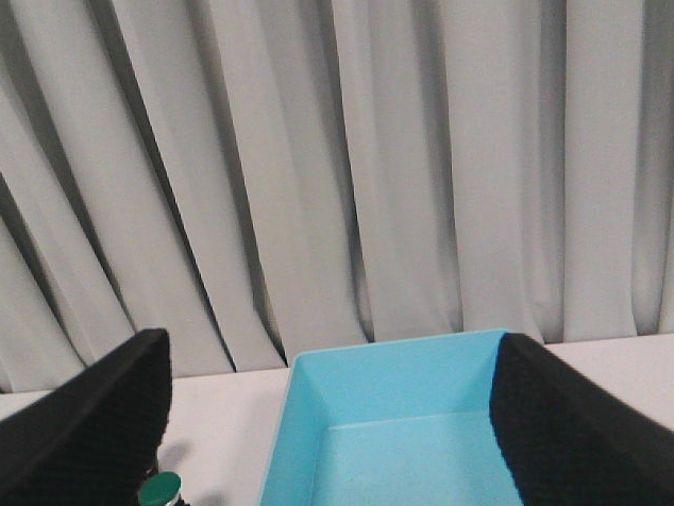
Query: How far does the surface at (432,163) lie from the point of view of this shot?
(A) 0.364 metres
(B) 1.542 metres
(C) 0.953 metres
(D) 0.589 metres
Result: (D)
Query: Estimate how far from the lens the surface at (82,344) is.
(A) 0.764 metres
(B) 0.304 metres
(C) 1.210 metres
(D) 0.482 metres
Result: (A)
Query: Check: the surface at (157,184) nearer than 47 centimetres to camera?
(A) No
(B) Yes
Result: (A)
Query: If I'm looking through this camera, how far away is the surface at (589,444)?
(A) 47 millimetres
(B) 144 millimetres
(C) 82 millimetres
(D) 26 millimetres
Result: (C)
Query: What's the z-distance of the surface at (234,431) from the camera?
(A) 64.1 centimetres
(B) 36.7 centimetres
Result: (A)
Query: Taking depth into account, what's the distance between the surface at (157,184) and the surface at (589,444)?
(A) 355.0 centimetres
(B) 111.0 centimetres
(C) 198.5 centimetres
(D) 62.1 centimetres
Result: (D)
